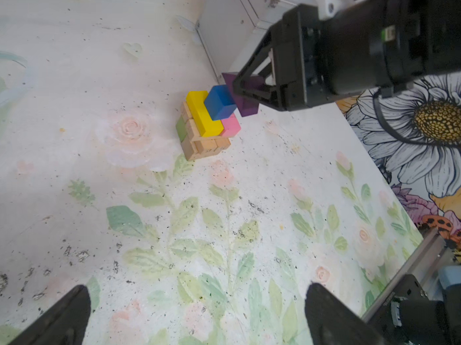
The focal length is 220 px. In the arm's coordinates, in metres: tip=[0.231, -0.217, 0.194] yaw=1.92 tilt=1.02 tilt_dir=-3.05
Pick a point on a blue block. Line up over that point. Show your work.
Blue block: pixel (219, 101)
Where the gripper would land: (133, 303)
Error right in the image ≈ 0.062 m
Error up in the image ≈ 0.204 m
Image right, in the arm's axes = (cos(yaw), sin(yaw)) = (cos(1.92), sin(1.92)) = (-0.342, 0.940)
Image up, in the arm's axes = (-sin(yaw), cos(yaw)) = (-0.940, -0.342)
Move = error right × image right + error up × image up = 0.062 × (-0.342, 0.940) + 0.204 × (-0.940, -0.342) = (-0.213, -0.011) m
Goal = tip + move = (0.231, -0.217) + (-0.213, -0.011) = (0.018, -0.228) m
Length of the move = √((-0.213)² + (-0.011)²) = 0.213 m
Lined up before moving (within 0.02 m)? 0.213 ≥ 0.02, so no
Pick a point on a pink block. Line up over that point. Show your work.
Pink block: pixel (230, 123)
Where the gripper would land: (133, 303)
Error right in the image ≈ 0.093 m
Error up in the image ≈ 0.202 m
Image right, in the arm's axes = (cos(yaw), sin(yaw)) = (cos(1.92), sin(1.92)) = (-0.342, 0.940)
Image up, in the arm's axes = (-sin(yaw), cos(yaw)) = (-0.940, -0.342)
Move = error right × image right + error up × image up = 0.093 × (-0.342, 0.940) + 0.202 × (-0.940, -0.342) = (-0.222, 0.018) m
Goal = tip + move = (0.231, -0.217) + (-0.222, 0.018) = (0.009, -0.199) m
Length of the move = √((-0.222)² + 0.018²) = 0.223 m
Lined up before moving (within 0.02 m)? 0.223 ≥ 0.02, so no
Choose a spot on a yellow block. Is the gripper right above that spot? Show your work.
Yellow block: pixel (210, 127)
Where the gripper would land: (133, 303)
Error right in the image ≈ 0.062 m
Error up in the image ≈ 0.186 m
Image right, in the arm's axes = (cos(yaw), sin(yaw)) = (cos(1.92), sin(1.92)) = (-0.342, 0.940)
Image up, in the arm's axes = (-sin(yaw), cos(yaw)) = (-0.940, -0.342)
Move = error right × image right + error up × image up = 0.062 × (-0.342, 0.940) + 0.186 × (-0.940, -0.342) = (-0.196, -0.005) m
Goal = tip + move = (0.231, -0.217) + (-0.196, -0.005) = (0.035, -0.222) m
Length of the move = √((-0.196)² + (-0.005)²) = 0.196 m
Lined up (within 0.02 m)? 0.196 ≥ 0.02, so no
